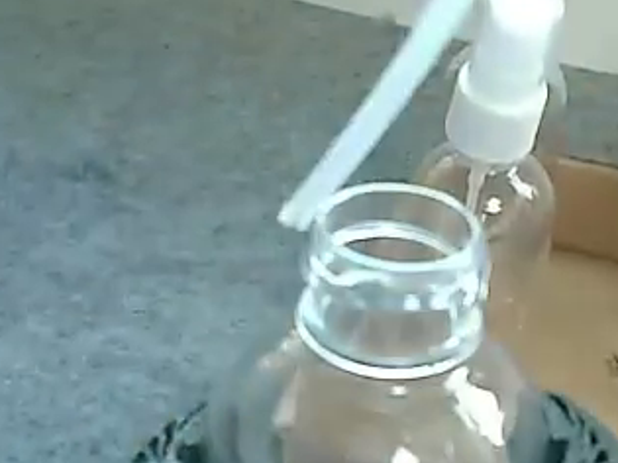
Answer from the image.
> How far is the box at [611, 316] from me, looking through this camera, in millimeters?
About 317 millimeters.
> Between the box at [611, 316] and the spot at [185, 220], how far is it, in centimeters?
About 17.4 centimeters.
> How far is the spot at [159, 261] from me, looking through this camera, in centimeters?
About 35.0 centimeters.
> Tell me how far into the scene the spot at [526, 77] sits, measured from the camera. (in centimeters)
About 20.1 centimeters.
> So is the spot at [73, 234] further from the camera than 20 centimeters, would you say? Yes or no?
Yes.
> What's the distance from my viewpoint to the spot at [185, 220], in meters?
About 0.371 meters.
